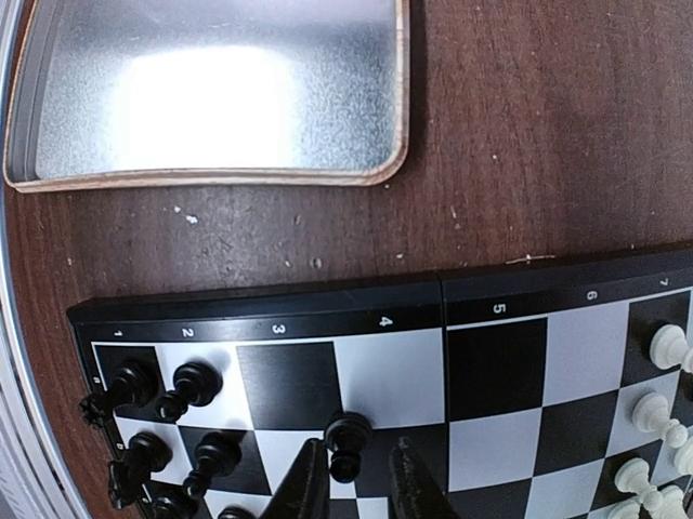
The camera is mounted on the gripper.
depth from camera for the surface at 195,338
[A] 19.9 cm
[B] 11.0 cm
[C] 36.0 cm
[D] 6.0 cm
B
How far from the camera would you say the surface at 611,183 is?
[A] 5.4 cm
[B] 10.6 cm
B
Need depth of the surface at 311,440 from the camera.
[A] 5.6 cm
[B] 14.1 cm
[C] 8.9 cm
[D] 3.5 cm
C
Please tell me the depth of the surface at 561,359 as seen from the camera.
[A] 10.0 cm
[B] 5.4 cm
A
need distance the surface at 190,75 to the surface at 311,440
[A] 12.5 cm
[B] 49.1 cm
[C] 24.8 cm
A
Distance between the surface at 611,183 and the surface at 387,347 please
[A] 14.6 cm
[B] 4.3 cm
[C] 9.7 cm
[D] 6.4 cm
C
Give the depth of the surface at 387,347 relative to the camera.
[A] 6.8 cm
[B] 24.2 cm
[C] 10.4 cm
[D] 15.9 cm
C
